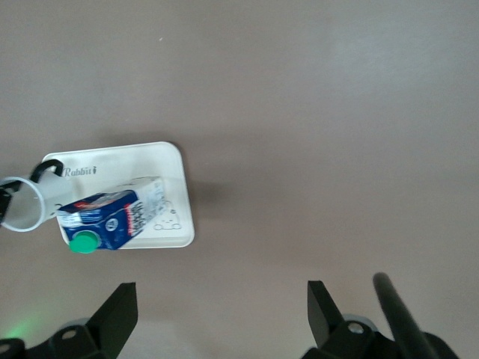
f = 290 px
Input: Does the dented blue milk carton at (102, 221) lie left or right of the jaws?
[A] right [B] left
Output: B
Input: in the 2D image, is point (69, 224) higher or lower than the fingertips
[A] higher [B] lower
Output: A
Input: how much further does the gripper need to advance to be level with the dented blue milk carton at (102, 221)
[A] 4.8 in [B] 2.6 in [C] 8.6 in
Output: C
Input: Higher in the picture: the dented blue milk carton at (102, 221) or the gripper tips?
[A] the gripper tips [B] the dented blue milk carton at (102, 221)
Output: B
